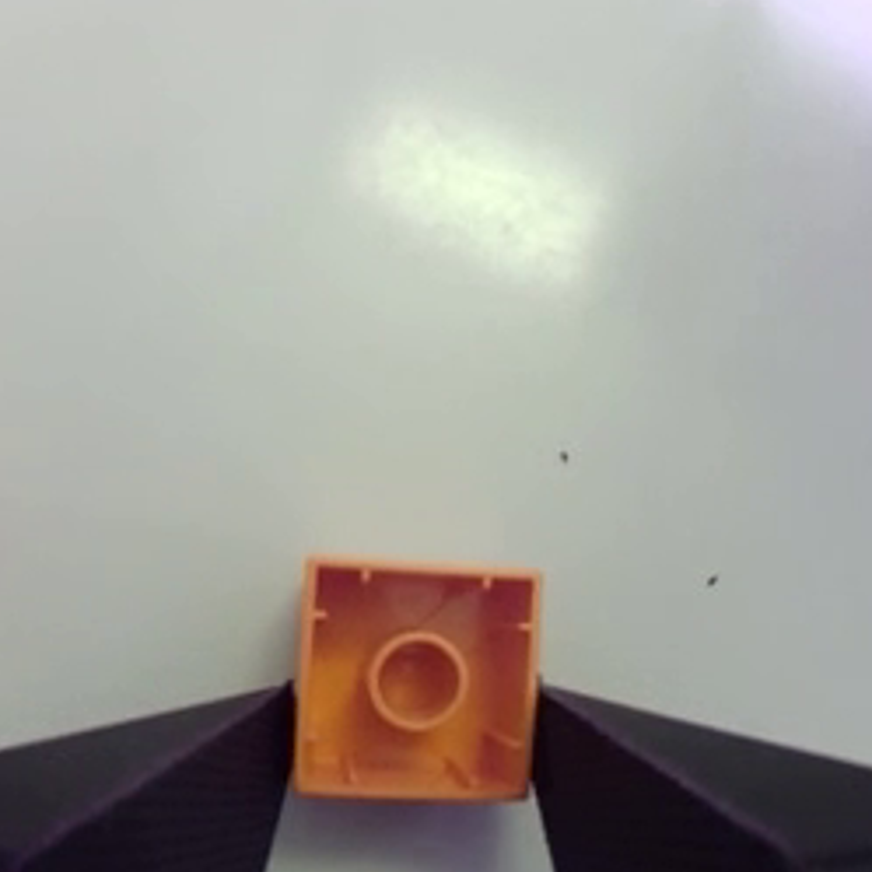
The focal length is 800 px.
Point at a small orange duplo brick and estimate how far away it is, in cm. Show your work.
Pixel: (414, 667)
Endpoints: (410, 801), (419, 570)
Span in pixels = sqrt((419 - 410)^2 + (801 - 570)^2) = 231 px
Actual span: about 2.8 cm
Depth = focal length * actual span / span in pixels = 800 * 2.8 / 231 = 9.7 cm
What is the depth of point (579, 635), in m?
0.13
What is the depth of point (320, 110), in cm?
13.7
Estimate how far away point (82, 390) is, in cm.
12.5
